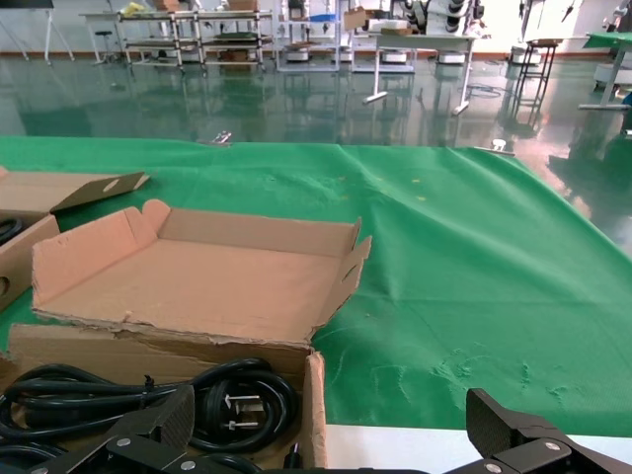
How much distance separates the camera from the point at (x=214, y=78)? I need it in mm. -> 4236 millimetres or so.
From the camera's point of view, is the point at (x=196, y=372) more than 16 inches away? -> No.
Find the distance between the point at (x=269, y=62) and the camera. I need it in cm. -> Depth: 459.0 centimetres.
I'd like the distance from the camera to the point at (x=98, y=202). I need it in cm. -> I'd estimate 53.0 centimetres.
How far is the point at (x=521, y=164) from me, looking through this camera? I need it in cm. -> 60.7 centimetres from the camera.
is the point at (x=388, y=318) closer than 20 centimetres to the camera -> No.
